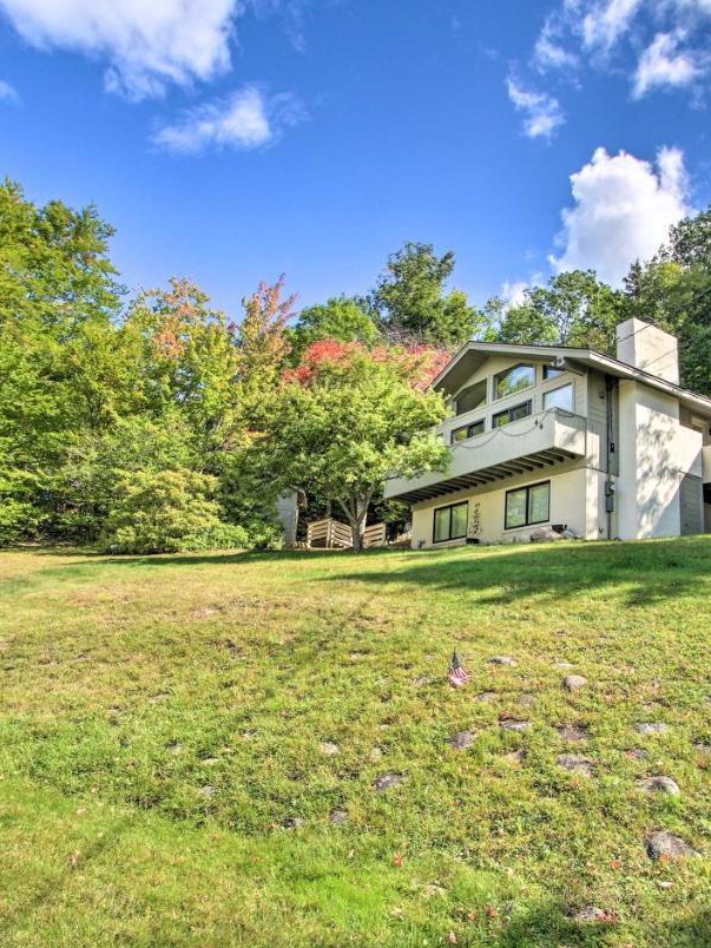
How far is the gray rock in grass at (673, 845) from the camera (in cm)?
410.5
